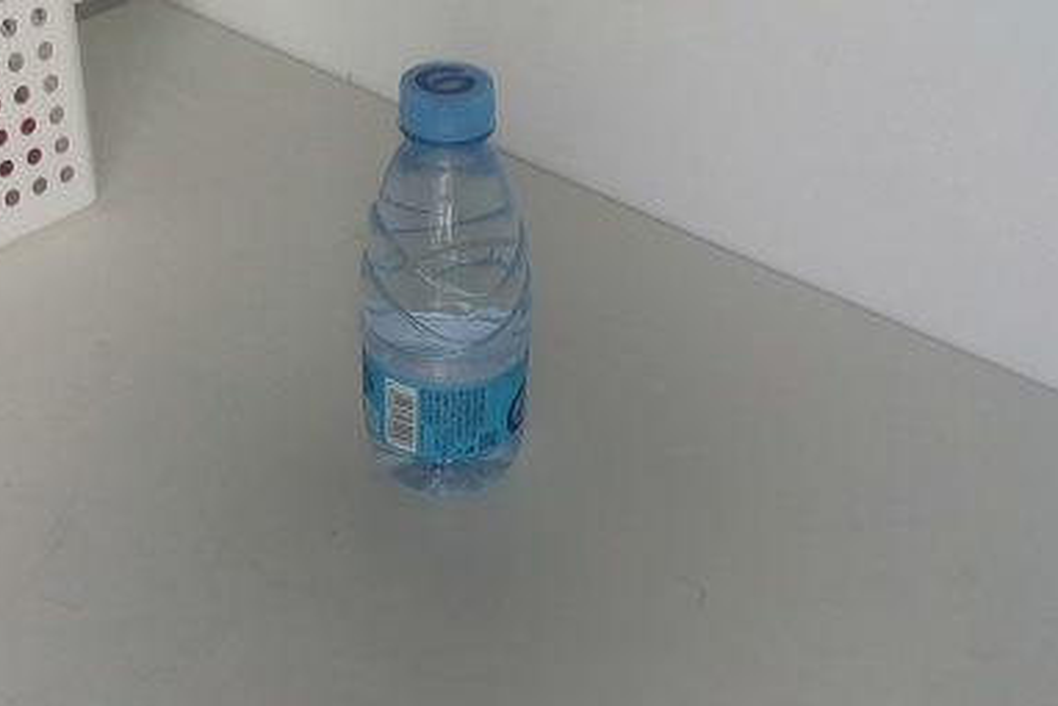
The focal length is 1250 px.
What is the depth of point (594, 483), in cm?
53.1
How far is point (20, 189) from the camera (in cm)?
61.9
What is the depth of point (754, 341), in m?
0.606
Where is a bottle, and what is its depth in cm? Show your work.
Position in the image: (447, 267)
Edges: (445, 65), (445, 491)
Size in pixels = 491 - 65 = 426 px
Real size ~ 16.7 cm
Depth = focal length * real size / size in pixels = 1250 * 16.7 / 426 = 49.0 cm
